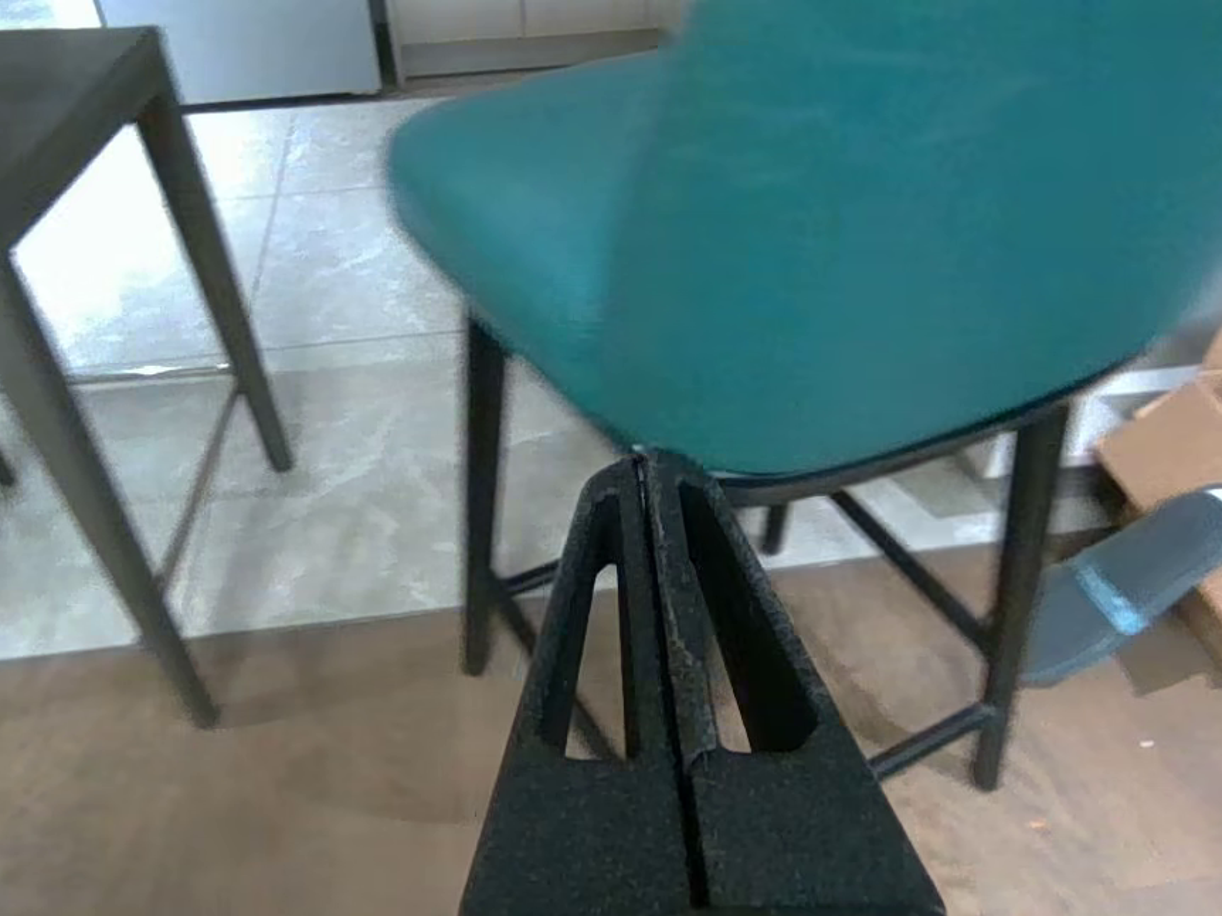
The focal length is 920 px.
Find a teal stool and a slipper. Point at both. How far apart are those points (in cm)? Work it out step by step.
Teal stool: pixel (828, 229), depth ≈ 31.8 cm
Slipper: pixel (1130, 576), depth ≈ 94.3 cm
Gap across the image ≈ 50.8 cm
Depth gap = 94.3 − 31.8 = 62.5 cm
Total distance = √(gap across the image² + depth gap²) = √(50.8² + 62.5²) = 80.5 cm
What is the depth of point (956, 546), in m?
1.168
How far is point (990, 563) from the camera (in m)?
1.146
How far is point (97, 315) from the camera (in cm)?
162.9
